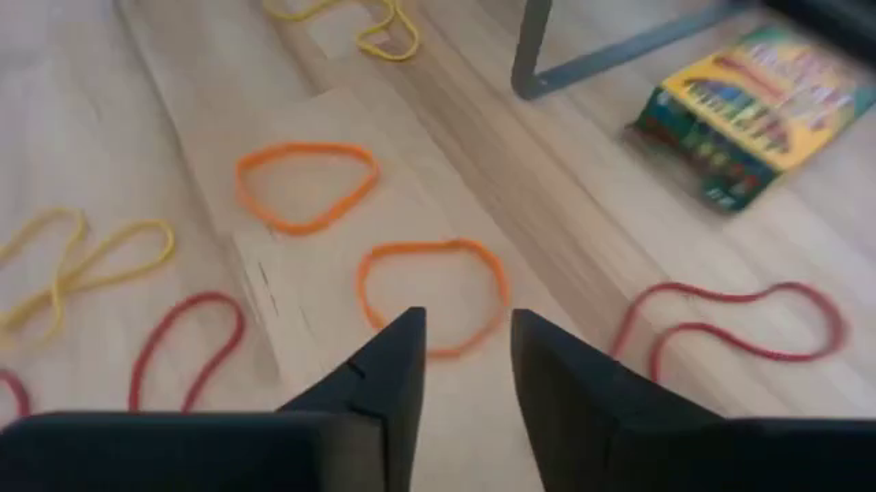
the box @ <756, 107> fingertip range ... 20.2 centimetres
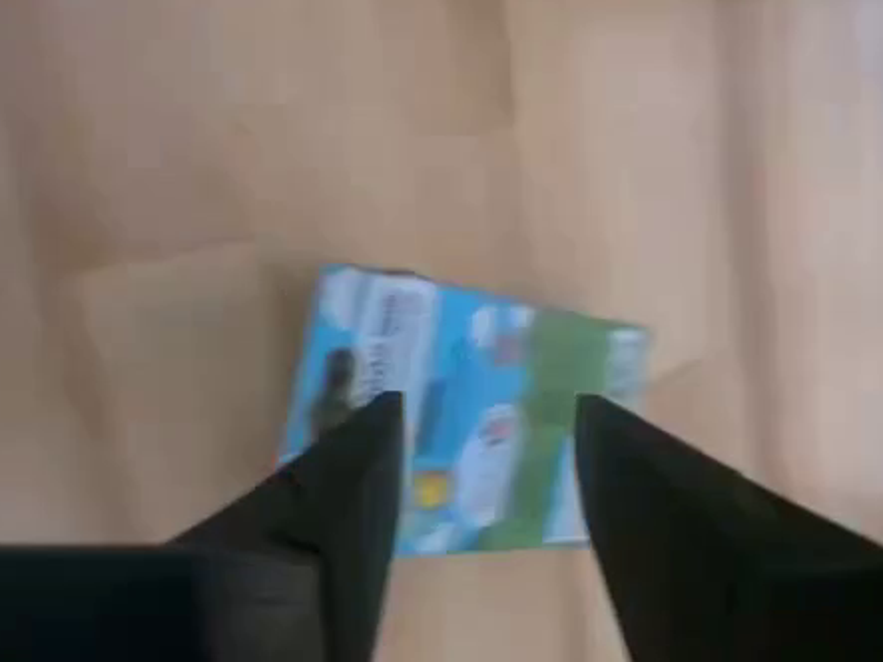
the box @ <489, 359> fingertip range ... 6.3 centimetres
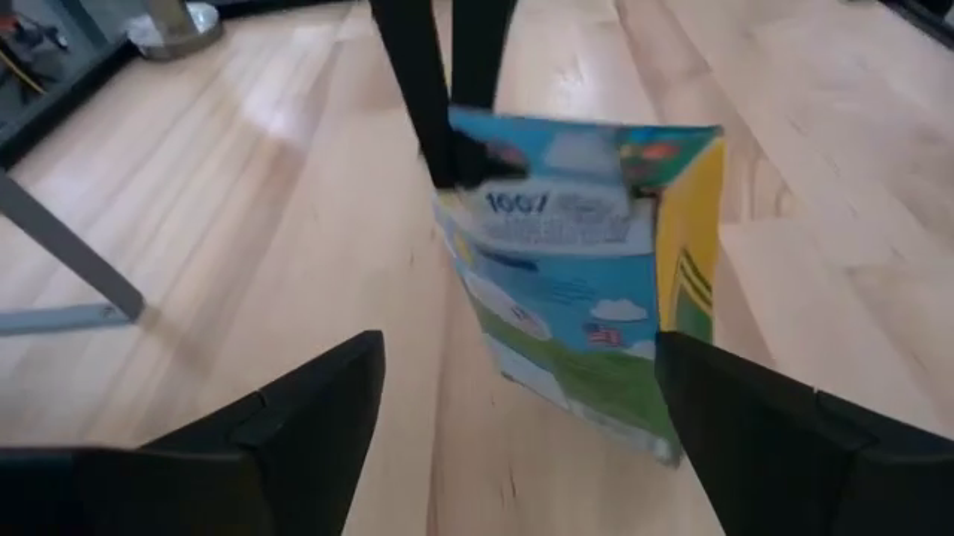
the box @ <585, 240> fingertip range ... 2.9 centimetres
